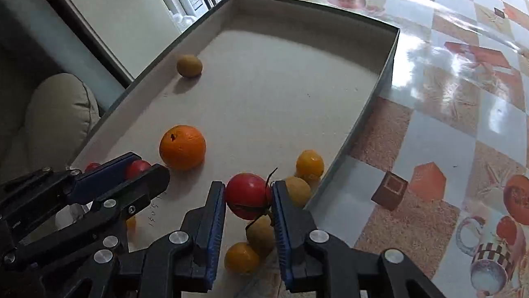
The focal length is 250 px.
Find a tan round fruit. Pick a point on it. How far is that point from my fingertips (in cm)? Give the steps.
Where the fingertips would meet: pixel (248, 196), depth: about 12.9 cm
Tan round fruit: pixel (188, 65), depth: about 25.2 cm
Forward = object depth - fingertip depth = 25.2 - 12.9 = 12.3 cm
Right of the fingertips: about -6.2 cm
Down from the fingertips: about -10.0 cm
Total distance = sqrt(forward^2 + right^2 + down^2) = sqrt(12.3^2 + (-6.2)^2 + (-10.0)^2) = 17.0 cm
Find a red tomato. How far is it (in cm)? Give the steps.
Location: (247, 193)
Edges: (234, 213), (260, 176)
Span in pixels = sqrt((260 - 234)^2 + (213 - 176)^2) = 45 px
Actual span: about 2.2 cm
Distance from the camera = focal length * actual span / span in pixels = 250 * 2.2 / 45 = 12.2 cm
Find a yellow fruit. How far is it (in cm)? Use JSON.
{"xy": [243, 259], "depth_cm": 13.7}
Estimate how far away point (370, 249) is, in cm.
13.7
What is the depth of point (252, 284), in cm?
13.6
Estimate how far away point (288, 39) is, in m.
0.258
